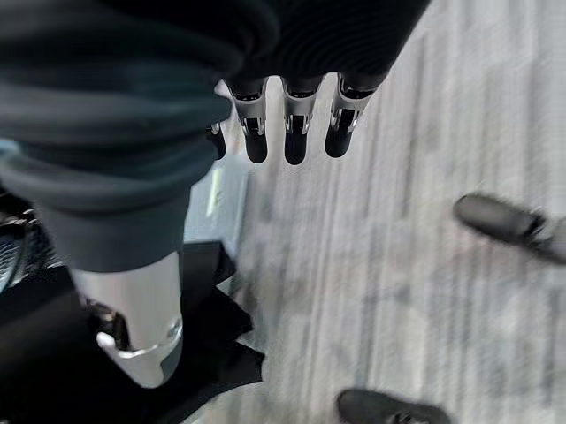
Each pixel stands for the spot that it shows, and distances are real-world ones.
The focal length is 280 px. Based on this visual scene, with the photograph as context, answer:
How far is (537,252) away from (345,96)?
0.531 m

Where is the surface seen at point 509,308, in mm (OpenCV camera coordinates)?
(389, 135, 449)

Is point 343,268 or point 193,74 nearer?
point 193,74

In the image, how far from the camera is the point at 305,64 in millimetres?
62

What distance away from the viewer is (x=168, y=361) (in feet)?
0.291

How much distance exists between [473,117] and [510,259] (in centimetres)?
25.8

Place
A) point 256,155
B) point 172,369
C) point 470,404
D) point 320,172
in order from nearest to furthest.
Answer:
point 172,369, point 256,155, point 470,404, point 320,172

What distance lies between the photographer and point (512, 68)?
49.4 cm

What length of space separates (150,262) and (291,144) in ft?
0.398

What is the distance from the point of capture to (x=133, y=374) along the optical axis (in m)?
0.085

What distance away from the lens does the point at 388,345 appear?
508mm

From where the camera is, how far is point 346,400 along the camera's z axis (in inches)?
20.27

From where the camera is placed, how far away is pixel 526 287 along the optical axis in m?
0.445

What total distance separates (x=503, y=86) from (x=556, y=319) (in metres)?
0.402

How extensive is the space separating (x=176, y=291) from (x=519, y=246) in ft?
1.854

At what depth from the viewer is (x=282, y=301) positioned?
59.9 cm

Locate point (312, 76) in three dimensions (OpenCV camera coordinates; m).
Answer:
(0.011, -0.036, 0.068)

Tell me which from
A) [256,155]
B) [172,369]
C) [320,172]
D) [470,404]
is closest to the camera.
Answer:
[172,369]

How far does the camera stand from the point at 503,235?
43.8 centimetres

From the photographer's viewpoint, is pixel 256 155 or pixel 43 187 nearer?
pixel 43 187

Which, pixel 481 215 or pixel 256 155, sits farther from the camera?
pixel 481 215

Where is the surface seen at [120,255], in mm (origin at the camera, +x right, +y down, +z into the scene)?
(-31, 6, 59)
